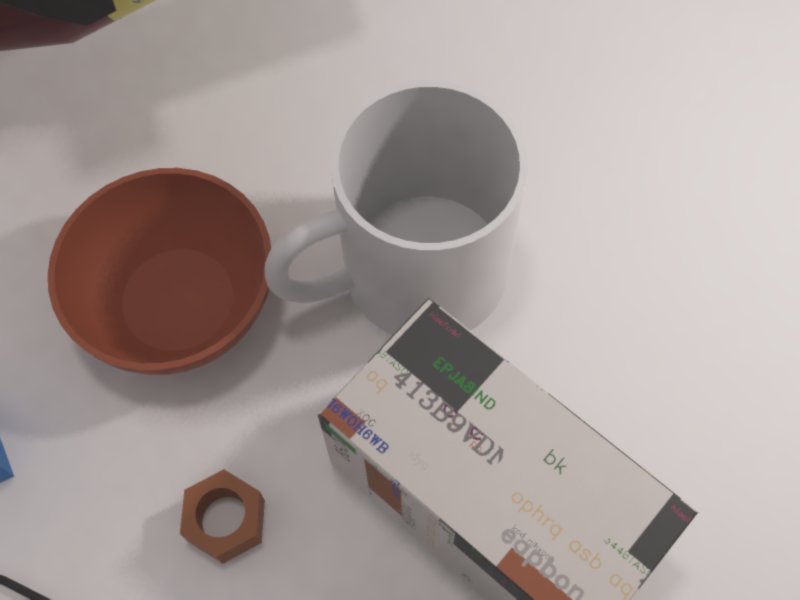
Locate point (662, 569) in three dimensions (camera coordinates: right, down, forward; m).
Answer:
(0.111, 0.114, 0.448)

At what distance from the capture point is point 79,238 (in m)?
0.480

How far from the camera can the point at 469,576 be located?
0.427 metres

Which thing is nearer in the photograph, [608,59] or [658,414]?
[658,414]

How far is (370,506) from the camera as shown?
46.0cm

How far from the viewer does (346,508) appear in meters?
0.460

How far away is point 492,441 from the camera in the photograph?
0.396 metres

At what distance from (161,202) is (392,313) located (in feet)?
0.404

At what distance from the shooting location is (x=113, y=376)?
486 mm

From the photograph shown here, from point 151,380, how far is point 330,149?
146mm

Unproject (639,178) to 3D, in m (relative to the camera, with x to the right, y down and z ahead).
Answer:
(0.119, -0.060, 0.525)

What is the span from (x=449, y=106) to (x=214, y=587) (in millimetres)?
226

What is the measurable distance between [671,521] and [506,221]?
12.8cm

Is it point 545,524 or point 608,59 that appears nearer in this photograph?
point 545,524

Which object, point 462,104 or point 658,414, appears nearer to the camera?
point 462,104

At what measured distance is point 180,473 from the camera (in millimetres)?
467

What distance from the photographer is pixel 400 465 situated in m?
0.392

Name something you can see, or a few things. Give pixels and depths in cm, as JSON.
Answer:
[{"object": "bowl", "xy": [160, 271], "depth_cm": 50.3}]
